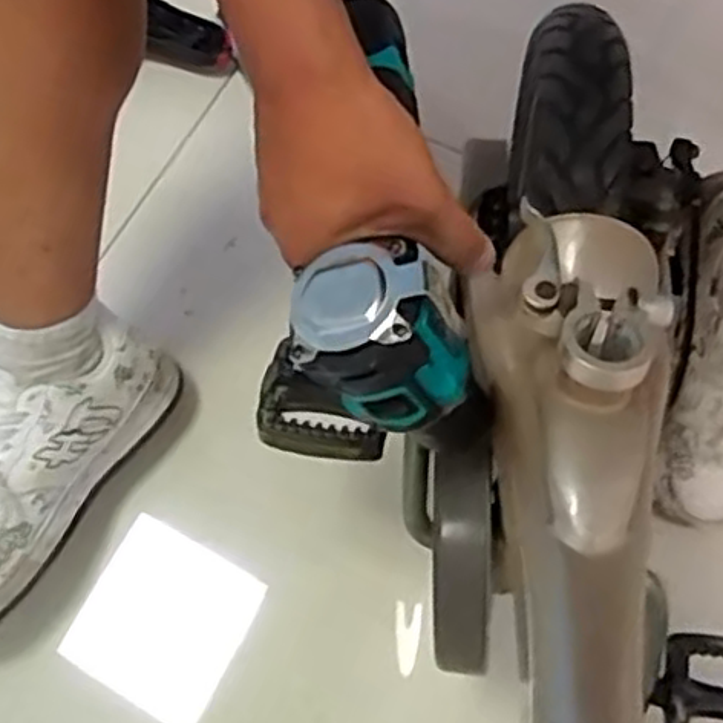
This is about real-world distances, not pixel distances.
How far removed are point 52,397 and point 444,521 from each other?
0.292 m

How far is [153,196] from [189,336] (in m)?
0.146

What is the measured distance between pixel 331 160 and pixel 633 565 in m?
0.202

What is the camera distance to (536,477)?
1.343ft

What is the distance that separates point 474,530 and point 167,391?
0.299 m

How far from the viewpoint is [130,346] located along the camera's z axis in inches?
26.07

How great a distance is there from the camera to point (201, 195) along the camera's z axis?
33.50 inches

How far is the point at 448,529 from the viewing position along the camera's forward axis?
0.501 metres

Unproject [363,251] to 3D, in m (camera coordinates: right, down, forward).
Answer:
(0.000, -0.046, 0.371)

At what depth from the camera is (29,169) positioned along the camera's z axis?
0.485 meters

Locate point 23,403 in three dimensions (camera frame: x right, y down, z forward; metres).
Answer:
(-0.233, 0.026, 0.618)

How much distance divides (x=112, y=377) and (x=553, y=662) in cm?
39.3

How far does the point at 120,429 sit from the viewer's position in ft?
2.234

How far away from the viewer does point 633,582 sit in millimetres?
380

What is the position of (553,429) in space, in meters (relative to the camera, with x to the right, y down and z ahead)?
(0.082, 0.027, 0.410)

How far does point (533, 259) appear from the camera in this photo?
1.598 ft

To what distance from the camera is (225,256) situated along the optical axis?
0.789m
